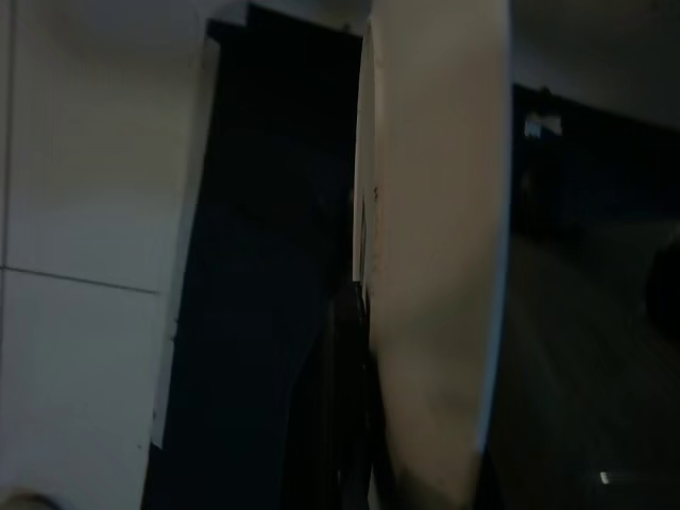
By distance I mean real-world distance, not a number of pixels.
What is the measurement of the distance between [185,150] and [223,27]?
15.4 centimetres

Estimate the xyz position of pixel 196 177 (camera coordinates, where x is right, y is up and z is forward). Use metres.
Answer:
(-0.183, 0.093, 0.530)

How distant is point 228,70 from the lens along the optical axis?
0.52 m

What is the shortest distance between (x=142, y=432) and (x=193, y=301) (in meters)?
0.19

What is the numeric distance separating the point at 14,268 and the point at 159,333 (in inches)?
7.43

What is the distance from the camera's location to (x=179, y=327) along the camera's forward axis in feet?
1.81

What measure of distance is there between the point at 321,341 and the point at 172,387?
555 mm

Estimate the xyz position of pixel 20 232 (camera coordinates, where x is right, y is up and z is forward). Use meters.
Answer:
(-0.392, 0.026, 0.515)

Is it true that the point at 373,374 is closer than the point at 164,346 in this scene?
Yes

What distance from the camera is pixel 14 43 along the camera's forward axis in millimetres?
485

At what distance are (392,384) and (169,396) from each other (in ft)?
1.88

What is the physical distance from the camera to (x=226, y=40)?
514mm

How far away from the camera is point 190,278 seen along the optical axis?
0.55 metres

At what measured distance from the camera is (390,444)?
2.64 inches

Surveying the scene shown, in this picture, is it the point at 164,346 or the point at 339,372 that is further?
the point at 164,346

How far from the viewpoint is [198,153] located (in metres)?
0.53

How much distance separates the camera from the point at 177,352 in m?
0.56

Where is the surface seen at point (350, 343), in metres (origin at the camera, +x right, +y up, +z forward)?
(0.001, -0.016, 0.077)

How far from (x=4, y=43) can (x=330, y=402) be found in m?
0.62

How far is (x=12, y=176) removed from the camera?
1.657ft
